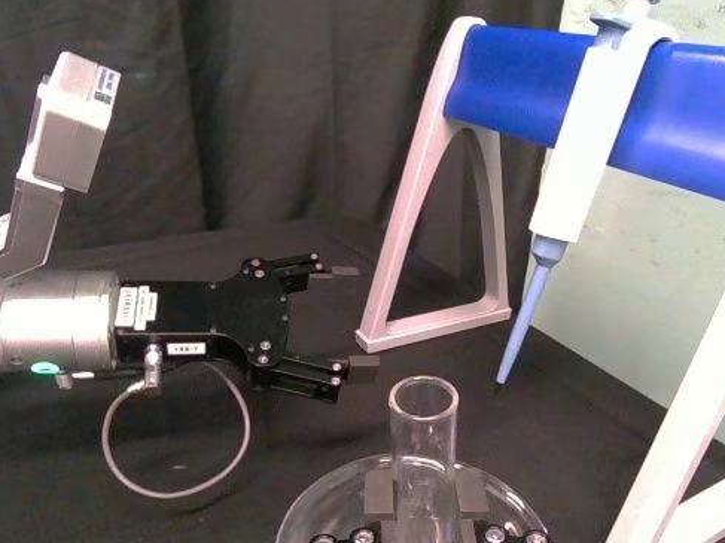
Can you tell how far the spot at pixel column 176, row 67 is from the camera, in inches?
27 in
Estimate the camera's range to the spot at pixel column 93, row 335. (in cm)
32 cm
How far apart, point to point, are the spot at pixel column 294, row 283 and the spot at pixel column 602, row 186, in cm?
60 cm
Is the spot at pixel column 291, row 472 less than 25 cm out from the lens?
nope
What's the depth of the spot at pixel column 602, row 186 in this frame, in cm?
83 cm
